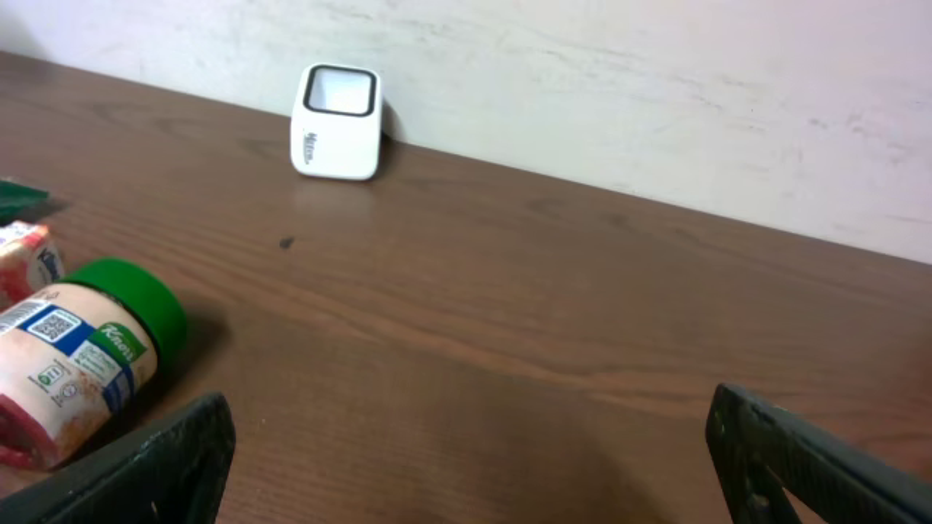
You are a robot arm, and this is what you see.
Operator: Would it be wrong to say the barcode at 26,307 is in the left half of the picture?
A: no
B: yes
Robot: A
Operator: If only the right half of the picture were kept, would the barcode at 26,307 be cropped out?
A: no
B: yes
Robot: B
